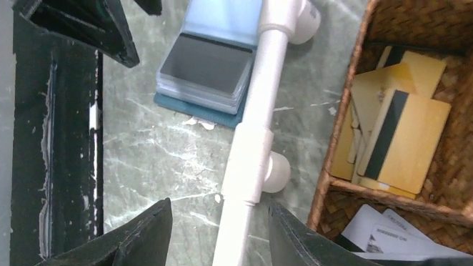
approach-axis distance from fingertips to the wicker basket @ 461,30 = 16.9 cm
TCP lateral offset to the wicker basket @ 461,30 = 19.5 cm to the right
